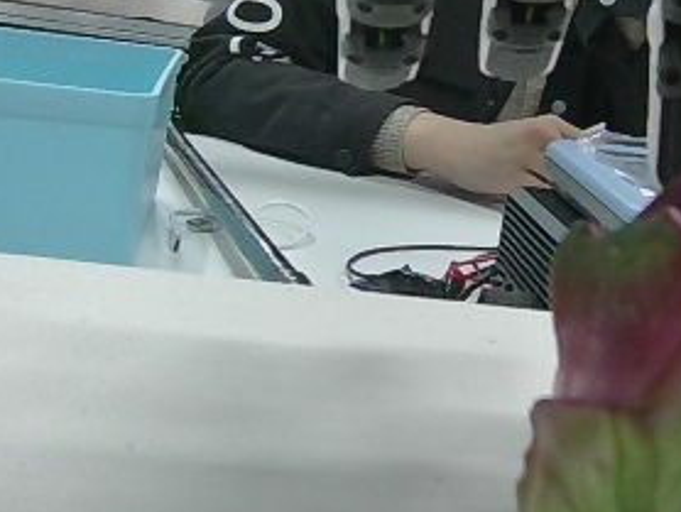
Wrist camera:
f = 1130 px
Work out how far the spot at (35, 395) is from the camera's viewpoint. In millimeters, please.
around 232 millimeters
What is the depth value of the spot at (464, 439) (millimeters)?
around 235 millimeters
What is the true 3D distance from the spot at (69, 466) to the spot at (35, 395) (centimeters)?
around 3.2 centimeters
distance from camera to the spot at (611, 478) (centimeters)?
around 12.3 centimeters
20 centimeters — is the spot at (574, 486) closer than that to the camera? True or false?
true
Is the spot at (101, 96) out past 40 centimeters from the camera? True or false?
true
